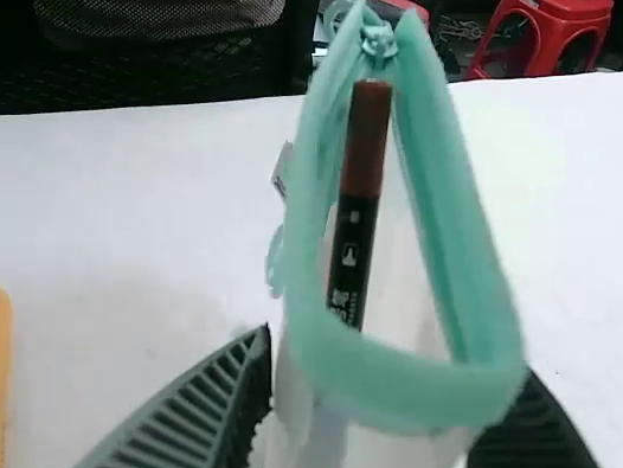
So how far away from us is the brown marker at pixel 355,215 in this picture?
About 4.9 in from the camera.
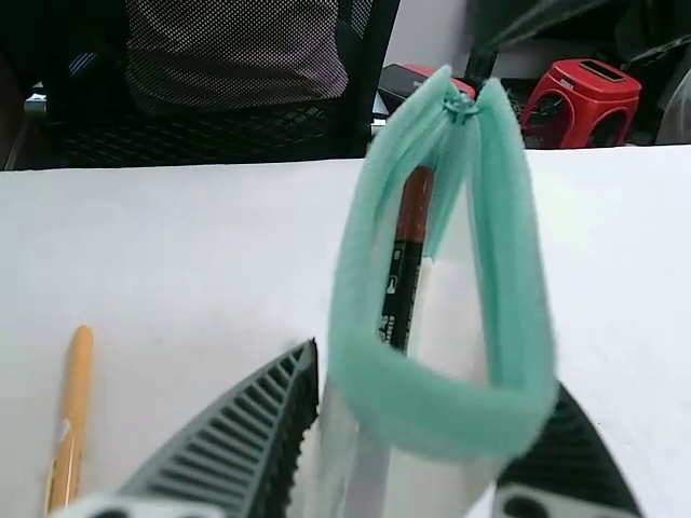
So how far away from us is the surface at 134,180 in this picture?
About 17.0 in from the camera.
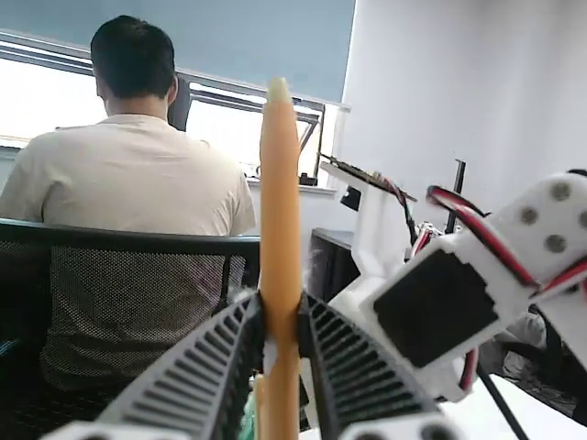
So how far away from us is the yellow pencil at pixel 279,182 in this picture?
About 4.9 in from the camera.
